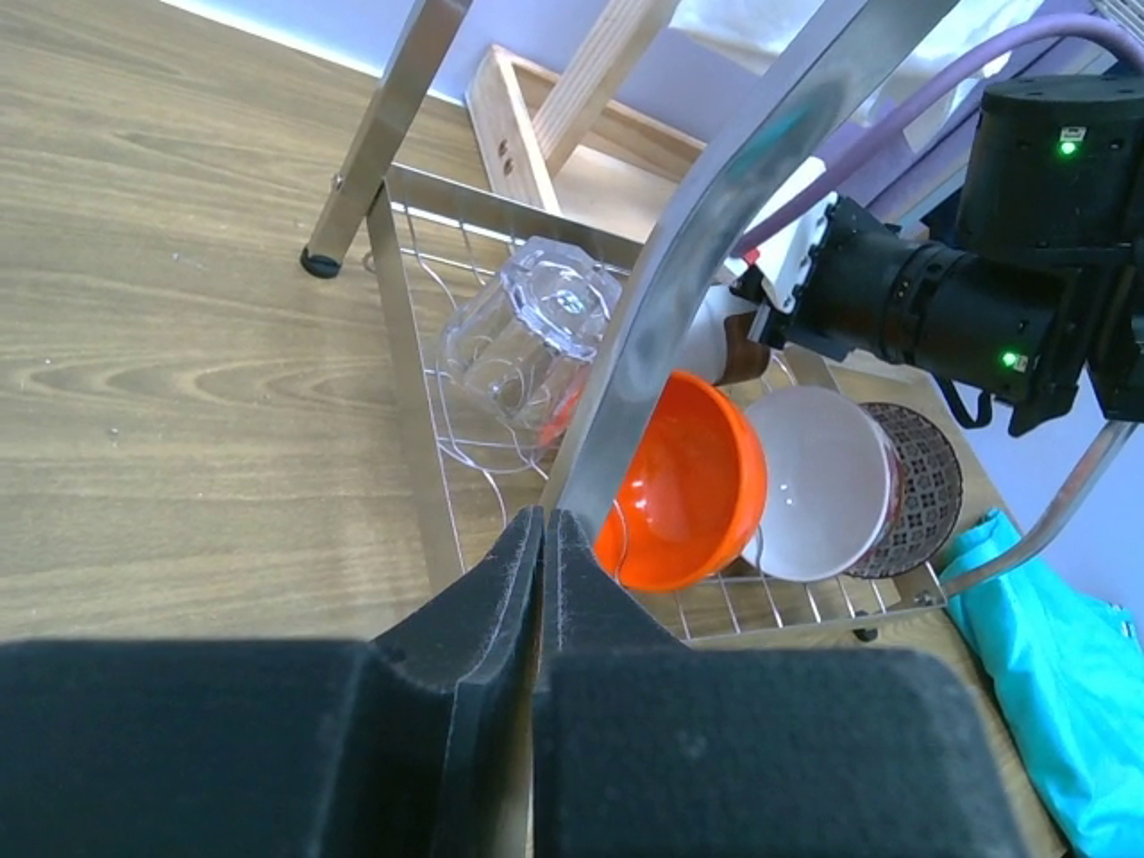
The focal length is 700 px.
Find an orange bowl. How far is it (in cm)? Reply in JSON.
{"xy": [685, 513], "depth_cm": 36.0}
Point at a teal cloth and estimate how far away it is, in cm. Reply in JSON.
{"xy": [1023, 639], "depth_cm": 57.5}
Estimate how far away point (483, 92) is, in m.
0.588
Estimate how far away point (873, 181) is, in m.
0.567
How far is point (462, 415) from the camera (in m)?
0.417
